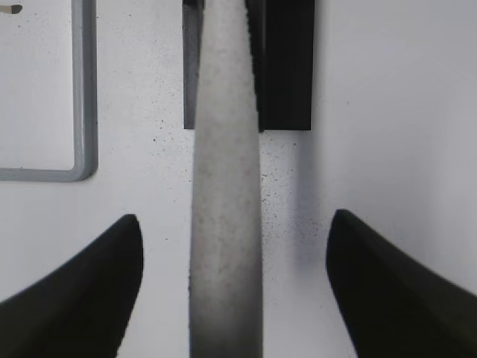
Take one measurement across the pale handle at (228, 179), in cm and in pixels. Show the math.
Real size ≈ 1.7 cm
Endpoints: (193, 179), (259, 179)
Size in pixels = 259 − 193 = 66 px
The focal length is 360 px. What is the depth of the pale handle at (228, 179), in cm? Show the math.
Distance from the camera = focal length × real size / size in pixels = 360 × 1.7 / 66 = 9.3 cm
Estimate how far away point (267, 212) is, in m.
0.231
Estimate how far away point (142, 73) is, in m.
0.226
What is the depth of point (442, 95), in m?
0.218
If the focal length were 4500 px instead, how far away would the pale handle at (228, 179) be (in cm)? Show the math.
Distance from the camera = focal length × real size / size in pixels = 4500 × 1.7 / 66 = 115.9 cm
